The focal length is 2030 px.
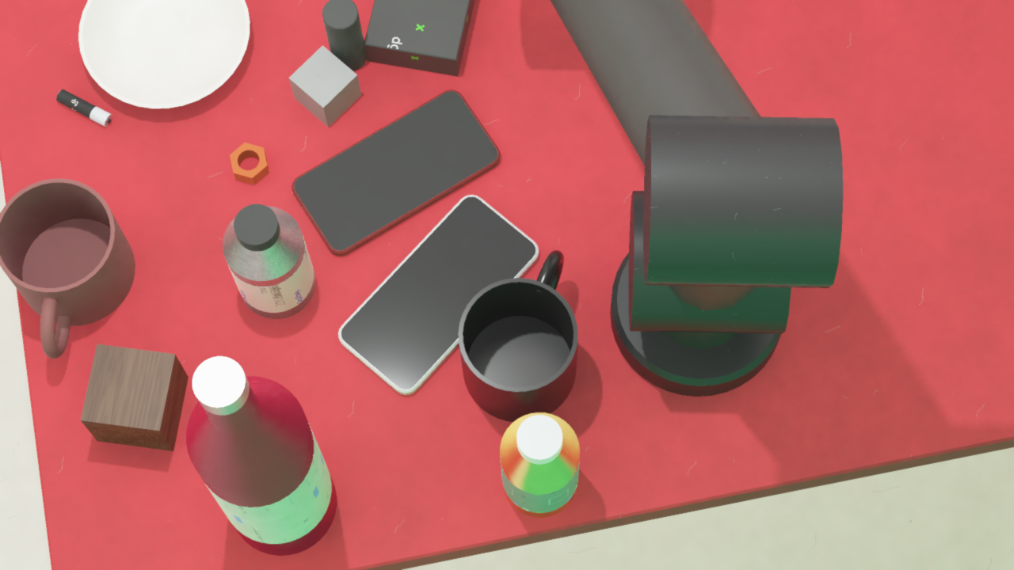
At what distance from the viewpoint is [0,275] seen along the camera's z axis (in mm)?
2474

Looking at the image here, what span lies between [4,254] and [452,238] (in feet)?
1.054

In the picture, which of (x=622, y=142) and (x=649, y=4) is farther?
(x=622, y=142)

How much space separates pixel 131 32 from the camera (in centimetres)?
155.6

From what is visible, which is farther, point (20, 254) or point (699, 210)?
point (20, 254)

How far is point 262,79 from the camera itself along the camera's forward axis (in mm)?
1545

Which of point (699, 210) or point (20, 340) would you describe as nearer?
point (699, 210)

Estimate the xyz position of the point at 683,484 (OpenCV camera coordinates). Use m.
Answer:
(0.125, 0.142, 1.435)

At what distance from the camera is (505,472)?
136.2cm

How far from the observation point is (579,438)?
4.749ft

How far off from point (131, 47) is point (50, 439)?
0.312m

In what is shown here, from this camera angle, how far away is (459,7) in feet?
5.016

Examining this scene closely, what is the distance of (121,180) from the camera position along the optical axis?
1.519 m

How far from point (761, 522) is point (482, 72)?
97.5 cm

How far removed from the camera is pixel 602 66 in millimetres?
1236

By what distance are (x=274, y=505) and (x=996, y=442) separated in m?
0.521

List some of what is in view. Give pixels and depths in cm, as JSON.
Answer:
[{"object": "block", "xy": [325, 86], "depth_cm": 150.2}, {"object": "bottle", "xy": [539, 464], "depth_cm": 133.3}]

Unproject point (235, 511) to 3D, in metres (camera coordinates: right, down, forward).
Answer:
(-0.174, 0.145, 1.302)
